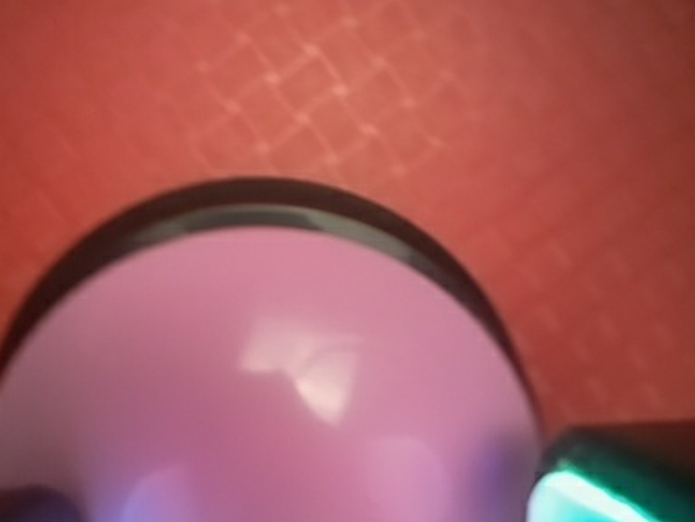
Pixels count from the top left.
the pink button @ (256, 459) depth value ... 66 mm
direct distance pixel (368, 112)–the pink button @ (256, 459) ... 63 mm
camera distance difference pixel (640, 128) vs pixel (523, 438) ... 38 mm
